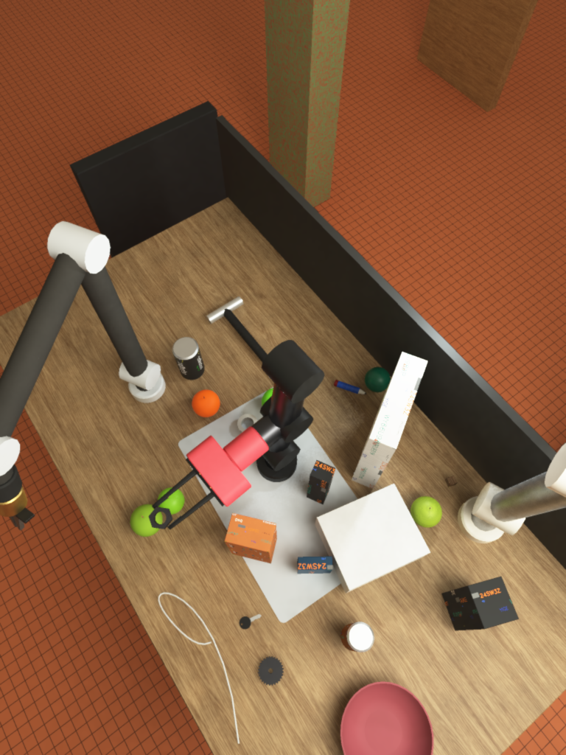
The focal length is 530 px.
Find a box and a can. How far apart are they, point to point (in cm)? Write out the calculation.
Box: pixel (390, 420), depth ≈ 103.6 cm
Can: pixel (357, 637), depth ≈ 101.8 cm
Offset across the image ≈ 42.1 cm
Depth offset = 103.6 − 101.8 = 1.8 cm
Total distance = √(offset across the image² + depth offset²) = √(42.1² + 1.8²) = 42.1 cm
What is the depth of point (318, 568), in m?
1.126
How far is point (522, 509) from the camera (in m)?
0.944
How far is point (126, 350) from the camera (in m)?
1.177
